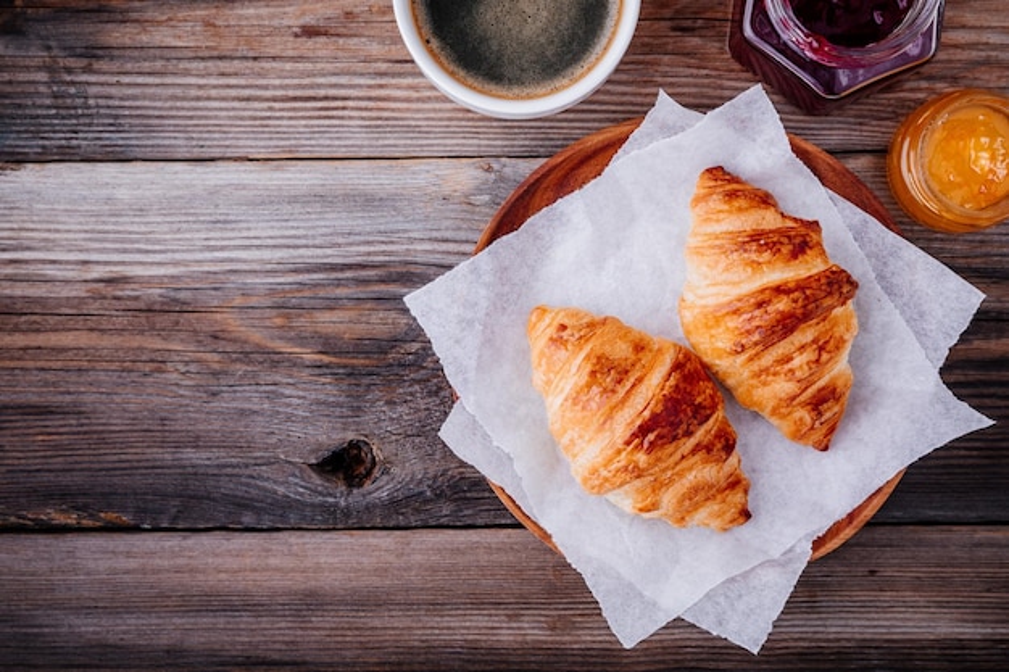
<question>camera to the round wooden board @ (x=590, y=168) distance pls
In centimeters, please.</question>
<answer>64.7 centimeters.</answer>
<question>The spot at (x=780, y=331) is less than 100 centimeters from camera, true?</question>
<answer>Yes.</answer>
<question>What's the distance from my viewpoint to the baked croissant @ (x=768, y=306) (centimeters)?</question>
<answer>60.7 centimeters.</answer>
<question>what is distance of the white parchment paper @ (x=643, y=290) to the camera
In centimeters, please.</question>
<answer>65.0 centimeters.</answer>
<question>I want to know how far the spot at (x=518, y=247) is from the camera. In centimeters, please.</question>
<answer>64.0 centimeters.</answer>
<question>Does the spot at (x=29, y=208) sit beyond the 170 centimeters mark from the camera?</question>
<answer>No.</answer>
